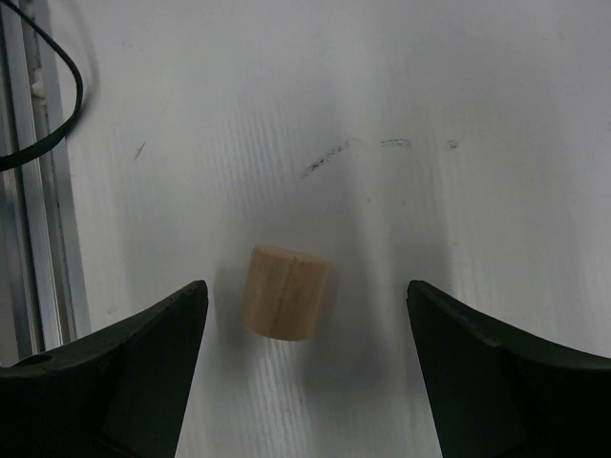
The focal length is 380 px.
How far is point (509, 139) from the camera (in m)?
0.142
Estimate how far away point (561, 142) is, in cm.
13.9
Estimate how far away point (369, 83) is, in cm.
15.0
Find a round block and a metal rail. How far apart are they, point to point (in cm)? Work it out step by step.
Round block: at (286, 293), depth ≈ 13.7 cm
Metal rail: at (29, 191), depth ≈ 17.0 cm
Offset in the image plane ≈ 12.8 cm
Depth offset = 17.0 - 13.7 = 3.3 cm
Straight-line distance = √(offset in the image plane² + depth offset²) = √(12.8² + 3.3²) = 13.2 cm
